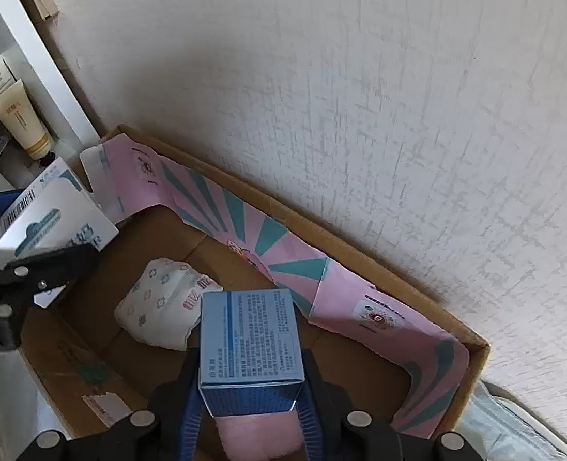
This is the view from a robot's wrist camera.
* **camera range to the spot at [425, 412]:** 5.5in
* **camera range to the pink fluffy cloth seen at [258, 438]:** 6.8in
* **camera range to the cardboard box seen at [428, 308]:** 6.0in
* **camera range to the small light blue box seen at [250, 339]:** 4.0in
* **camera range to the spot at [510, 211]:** 4.0in
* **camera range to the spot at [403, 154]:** 4.8in
